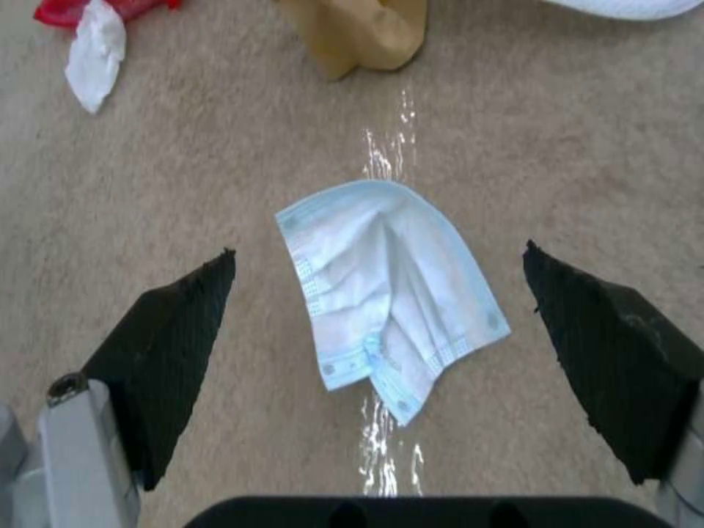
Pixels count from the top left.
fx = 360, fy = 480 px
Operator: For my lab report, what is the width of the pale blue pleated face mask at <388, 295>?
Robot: 0.102 m.
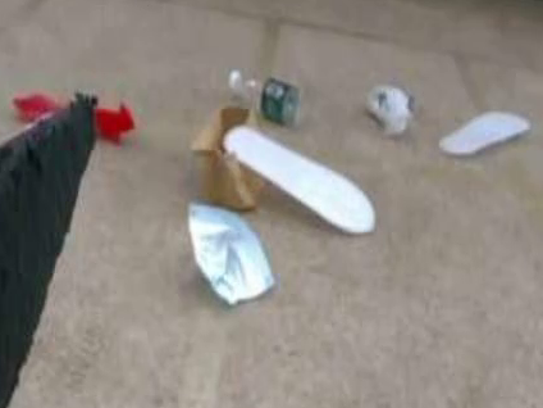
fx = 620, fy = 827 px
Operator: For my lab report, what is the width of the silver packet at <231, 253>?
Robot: 0.097 m.
